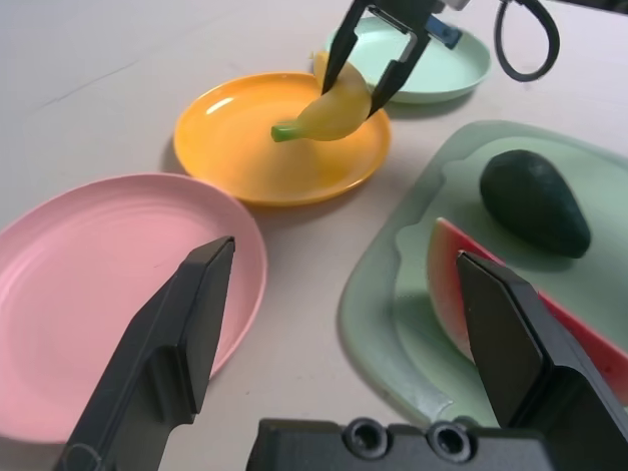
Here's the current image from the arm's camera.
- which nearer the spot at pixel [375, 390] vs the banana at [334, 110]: spot at pixel [375, 390]
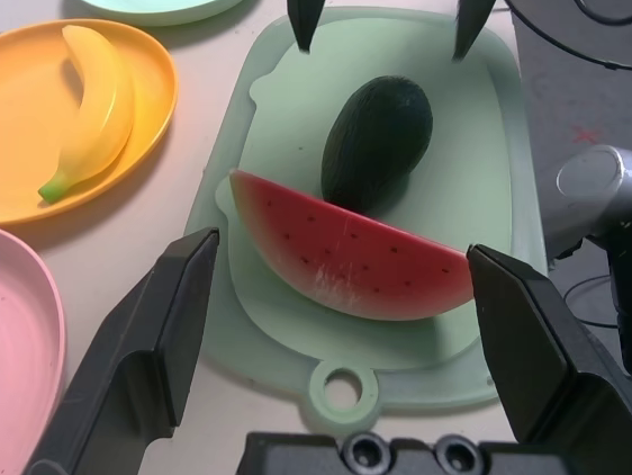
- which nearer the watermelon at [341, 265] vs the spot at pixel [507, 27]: watermelon at [341, 265]
